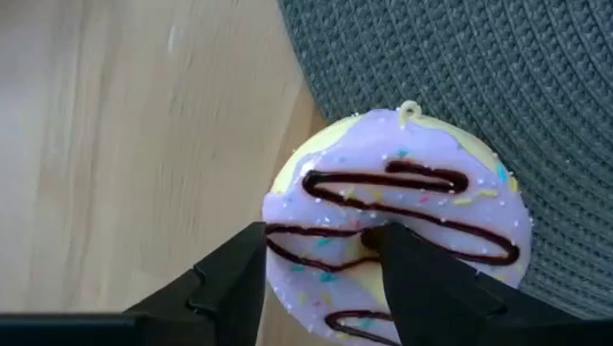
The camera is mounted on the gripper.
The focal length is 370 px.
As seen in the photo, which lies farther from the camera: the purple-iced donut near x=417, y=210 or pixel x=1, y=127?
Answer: pixel x=1, y=127
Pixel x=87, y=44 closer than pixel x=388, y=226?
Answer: no
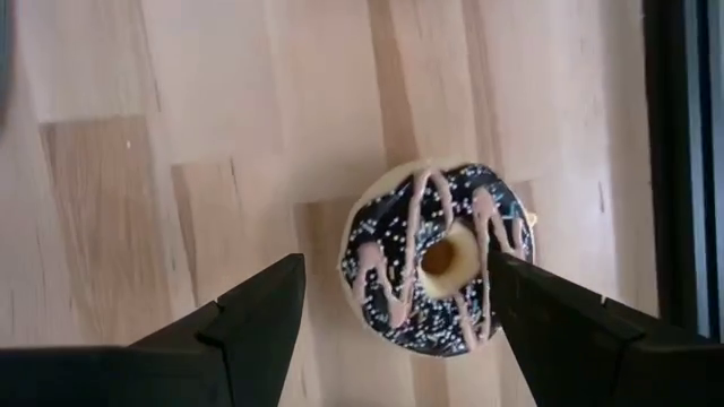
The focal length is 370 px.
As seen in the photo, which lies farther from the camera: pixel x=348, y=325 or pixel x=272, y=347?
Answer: pixel x=348, y=325
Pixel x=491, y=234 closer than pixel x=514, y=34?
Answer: yes
